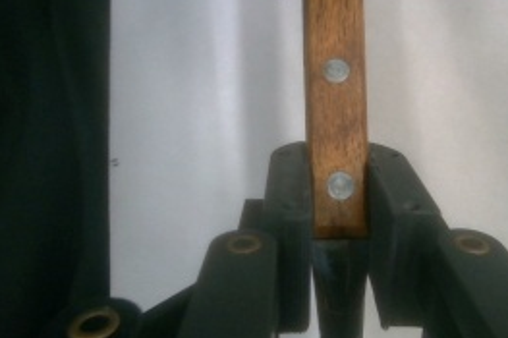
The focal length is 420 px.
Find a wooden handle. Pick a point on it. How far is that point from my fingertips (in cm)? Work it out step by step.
Where the fingertips would meet: at (330, 173), depth: about 11.2 cm
Wooden handle: at (333, 47), depth: about 8.2 cm
Ahead = object depth - fingertip depth = 8.2 - 11.2 = -3.0 cm
Right of the fingertips: about -0.2 cm
Down from the fingertips: about -2.6 cm
Distance = sqrt(ahead^2 + right^2 + down^2) = sqrt((-3.0)^2 + (-0.2)^2 + (-2.6)^2) = 4.0 cm
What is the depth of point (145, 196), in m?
0.143
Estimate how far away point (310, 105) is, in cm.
8.1
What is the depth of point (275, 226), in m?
0.071
